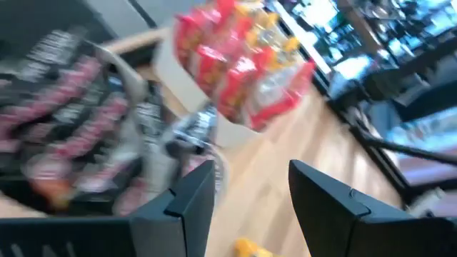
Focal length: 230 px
Query: how far ahead along the gripper direction is the Fire Noodle packet at 276,96
Result: Counting only the direction the gripper points, the Fire Noodle packet at 276,96 is ahead of the jaw tips by 18.1 cm.
Query: aligned with the Fire Noodle packet at 276,96 within 2 cm? Yes or no?
Result: No
